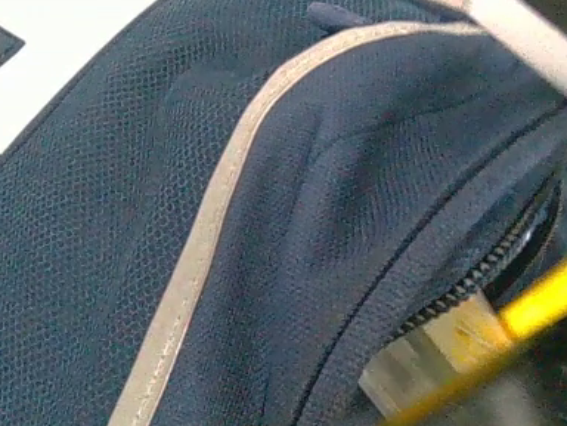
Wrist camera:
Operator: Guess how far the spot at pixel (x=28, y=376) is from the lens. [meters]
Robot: About 0.126 m
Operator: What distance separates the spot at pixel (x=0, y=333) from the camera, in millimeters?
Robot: About 129 mm
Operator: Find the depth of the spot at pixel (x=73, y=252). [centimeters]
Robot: About 13.6 cm
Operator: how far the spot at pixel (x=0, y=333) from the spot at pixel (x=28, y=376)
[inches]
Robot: About 0.5 in
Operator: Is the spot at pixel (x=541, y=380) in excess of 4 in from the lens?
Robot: No
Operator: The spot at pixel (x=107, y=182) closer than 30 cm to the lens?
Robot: Yes
